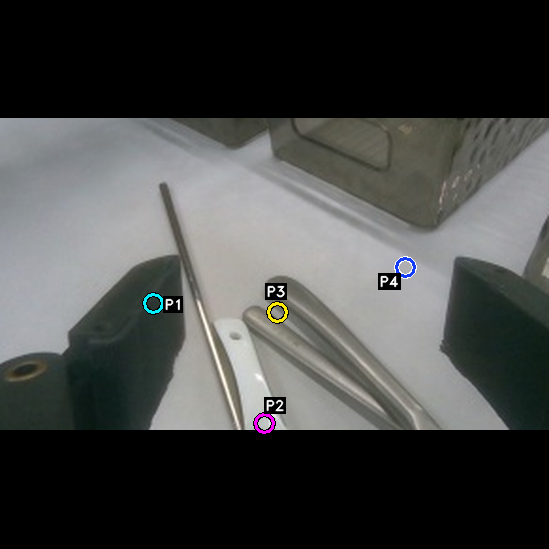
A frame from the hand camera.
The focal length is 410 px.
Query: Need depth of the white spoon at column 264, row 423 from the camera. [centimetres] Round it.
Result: 19 cm
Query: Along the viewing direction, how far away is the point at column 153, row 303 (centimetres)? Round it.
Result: 8 cm
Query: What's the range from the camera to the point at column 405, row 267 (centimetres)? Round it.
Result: 24 cm
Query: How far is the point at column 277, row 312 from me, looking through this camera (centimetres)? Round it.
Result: 23 cm
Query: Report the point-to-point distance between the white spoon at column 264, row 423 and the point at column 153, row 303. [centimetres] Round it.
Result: 13 cm
